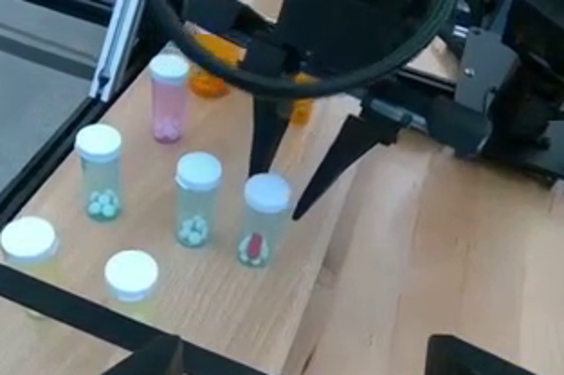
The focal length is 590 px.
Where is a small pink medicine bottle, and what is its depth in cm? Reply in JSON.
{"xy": [163, 73], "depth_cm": 39.4}
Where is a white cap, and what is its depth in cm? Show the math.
Pixel: (130, 269)
Endpoints: (105, 276), (157, 276)
Span in pixels = 157 - 105 = 52 px
True span ≈ 2.5 cm
Distance from the camera = focal length * true span / span in pixels = 590 * 2.5 / 52 = 28.4 cm
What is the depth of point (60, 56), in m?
1.835
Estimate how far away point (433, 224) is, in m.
0.496
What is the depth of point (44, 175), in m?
0.442
